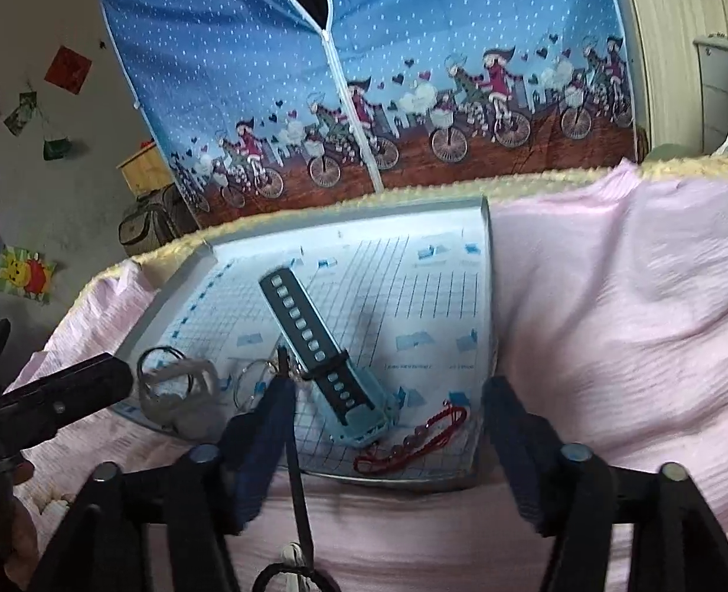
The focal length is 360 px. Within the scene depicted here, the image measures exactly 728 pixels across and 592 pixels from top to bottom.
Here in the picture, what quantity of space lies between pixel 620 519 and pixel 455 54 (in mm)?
919

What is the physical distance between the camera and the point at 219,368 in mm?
292

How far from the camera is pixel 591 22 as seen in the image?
0.569 m

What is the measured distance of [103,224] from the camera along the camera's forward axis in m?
1.884

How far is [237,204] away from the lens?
116.2 centimetres

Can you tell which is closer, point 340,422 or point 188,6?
point 340,422

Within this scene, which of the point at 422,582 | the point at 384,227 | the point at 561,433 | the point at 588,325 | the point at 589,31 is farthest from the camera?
the point at 589,31

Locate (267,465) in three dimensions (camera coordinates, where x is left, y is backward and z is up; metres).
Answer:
(0.026, -0.087, -0.045)

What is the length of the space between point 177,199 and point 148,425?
1.279 metres

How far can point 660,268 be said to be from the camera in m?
0.191

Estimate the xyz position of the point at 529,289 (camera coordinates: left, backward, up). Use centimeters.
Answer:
(-11.4, -23.2, 0.4)

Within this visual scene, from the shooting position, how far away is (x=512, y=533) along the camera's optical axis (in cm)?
12.6

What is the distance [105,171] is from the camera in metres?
1.872

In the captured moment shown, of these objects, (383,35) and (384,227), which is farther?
(383,35)

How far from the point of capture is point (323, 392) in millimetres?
169

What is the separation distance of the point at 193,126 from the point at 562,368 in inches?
48.11

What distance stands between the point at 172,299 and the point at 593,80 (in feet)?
3.346

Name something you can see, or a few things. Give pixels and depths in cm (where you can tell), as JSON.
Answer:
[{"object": "bedspread", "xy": [660, 350], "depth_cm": 15.4}, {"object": "red bead bracelet", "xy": [419, 436]}, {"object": "light blue watch", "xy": [363, 418], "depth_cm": 18.1}, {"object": "blue fabric wardrobe", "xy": [395, 54], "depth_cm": 74.5}]
